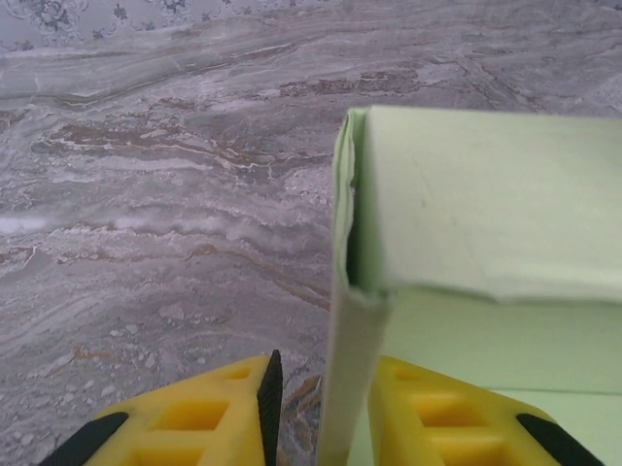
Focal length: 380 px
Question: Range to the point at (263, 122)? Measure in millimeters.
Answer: ~260 mm

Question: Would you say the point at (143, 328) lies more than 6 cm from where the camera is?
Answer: yes

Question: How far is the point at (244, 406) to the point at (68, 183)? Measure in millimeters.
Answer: ~199 mm

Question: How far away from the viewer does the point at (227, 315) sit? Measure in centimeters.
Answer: ~15 cm

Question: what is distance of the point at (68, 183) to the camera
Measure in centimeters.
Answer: ~21 cm

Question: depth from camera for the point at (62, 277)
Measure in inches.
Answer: ~6 in

